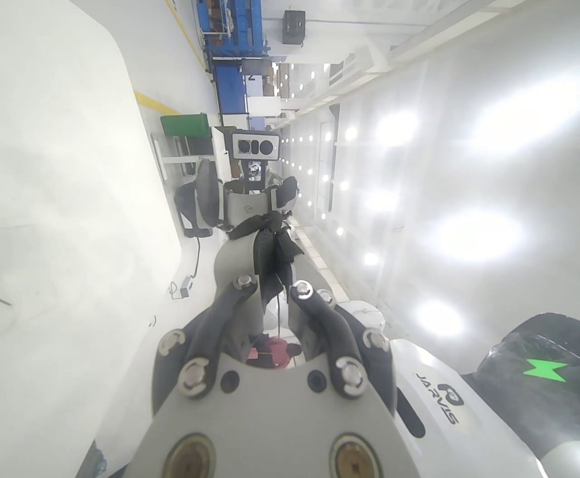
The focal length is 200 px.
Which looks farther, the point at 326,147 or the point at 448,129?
the point at 326,147

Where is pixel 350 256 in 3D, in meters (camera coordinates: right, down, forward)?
(2.186, 0.580, 6.160)

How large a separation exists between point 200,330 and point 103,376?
0.412m

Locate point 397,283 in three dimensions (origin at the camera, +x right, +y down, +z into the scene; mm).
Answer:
(2731, 1067, 4665)

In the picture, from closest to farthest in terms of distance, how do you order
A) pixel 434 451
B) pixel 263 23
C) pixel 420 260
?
pixel 434 451 < pixel 420 260 < pixel 263 23

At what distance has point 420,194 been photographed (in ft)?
13.091

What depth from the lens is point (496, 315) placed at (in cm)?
305.3

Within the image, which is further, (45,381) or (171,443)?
(45,381)

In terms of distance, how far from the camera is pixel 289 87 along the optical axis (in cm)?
623.0

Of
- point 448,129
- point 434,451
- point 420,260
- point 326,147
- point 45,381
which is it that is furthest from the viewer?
point 326,147

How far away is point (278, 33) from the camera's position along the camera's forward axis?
182.60 inches

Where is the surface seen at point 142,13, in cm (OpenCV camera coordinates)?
(-137.6, -224.8, 202.8)

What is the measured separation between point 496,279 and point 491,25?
363.4 cm

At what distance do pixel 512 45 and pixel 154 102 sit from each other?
4562mm

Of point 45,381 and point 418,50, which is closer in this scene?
point 45,381

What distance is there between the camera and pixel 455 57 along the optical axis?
10.748 feet

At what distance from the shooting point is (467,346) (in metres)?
3.430

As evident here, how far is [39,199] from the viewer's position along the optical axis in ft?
0.847

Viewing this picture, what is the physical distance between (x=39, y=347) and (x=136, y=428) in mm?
1813

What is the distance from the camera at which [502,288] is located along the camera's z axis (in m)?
2.953

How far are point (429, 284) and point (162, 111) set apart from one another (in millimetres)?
5164

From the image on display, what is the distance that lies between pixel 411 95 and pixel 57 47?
5.402m

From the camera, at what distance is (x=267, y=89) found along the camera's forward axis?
593.8cm
